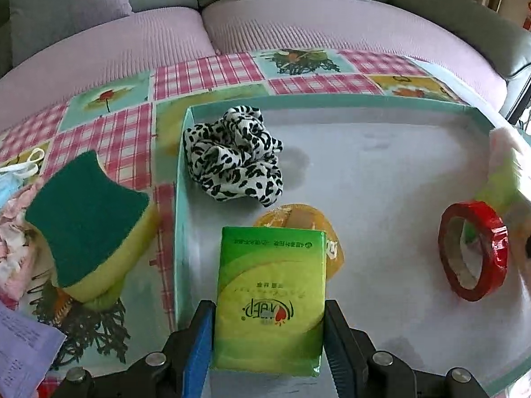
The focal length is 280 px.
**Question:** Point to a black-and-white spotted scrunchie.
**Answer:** [233, 164]

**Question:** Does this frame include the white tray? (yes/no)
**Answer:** yes

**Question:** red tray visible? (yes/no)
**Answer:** no

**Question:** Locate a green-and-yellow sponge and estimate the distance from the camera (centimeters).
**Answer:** [88, 220], 14 cm

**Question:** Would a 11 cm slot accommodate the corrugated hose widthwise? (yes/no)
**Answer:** corrugated hose not visible

